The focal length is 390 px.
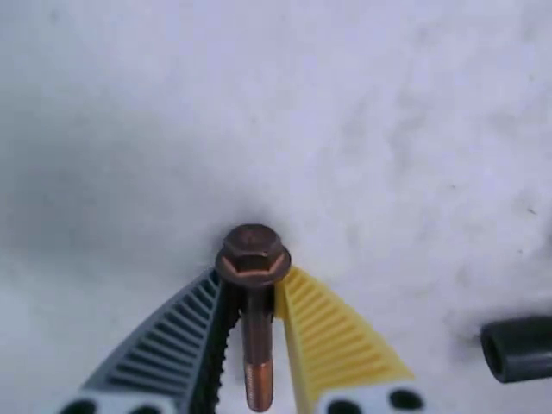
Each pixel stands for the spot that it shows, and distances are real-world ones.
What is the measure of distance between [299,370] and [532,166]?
83 millimetres

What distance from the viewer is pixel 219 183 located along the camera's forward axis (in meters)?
0.111

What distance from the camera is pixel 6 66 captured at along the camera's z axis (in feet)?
0.315

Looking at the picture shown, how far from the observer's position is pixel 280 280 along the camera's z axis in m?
0.109

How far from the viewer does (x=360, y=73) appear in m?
0.097

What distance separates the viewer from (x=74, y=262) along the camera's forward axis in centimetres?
12.3

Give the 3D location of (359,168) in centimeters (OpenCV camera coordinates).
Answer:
(2.3, -1.1, 10.8)

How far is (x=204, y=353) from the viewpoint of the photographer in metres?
0.091

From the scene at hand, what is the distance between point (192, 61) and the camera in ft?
0.312

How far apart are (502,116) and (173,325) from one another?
10.0 cm

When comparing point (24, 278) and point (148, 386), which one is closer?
point (148, 386)

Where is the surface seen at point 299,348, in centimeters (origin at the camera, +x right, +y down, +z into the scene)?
(0.5, 3.4, 9.6)

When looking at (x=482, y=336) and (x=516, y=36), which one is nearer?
(x=516, y=36)

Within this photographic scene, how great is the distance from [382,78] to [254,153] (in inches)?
1.49

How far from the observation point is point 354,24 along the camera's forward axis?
0.298 ft

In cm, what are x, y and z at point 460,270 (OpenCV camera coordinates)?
(5.8, 1.9, 12.4)

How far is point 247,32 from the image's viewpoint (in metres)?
0.092

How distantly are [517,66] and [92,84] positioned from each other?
0.106 m

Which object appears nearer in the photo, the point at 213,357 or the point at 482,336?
the point at 213,357

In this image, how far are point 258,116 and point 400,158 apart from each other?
4.0cm
